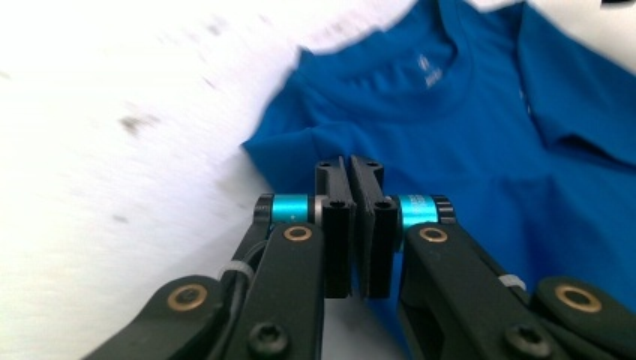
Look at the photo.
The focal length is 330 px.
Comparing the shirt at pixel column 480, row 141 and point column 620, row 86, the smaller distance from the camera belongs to the shirt at pixel column 480, row 141.
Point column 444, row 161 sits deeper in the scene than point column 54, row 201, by 1.8 in.
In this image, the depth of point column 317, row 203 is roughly 3.5 in.
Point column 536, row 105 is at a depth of 7.9 in.
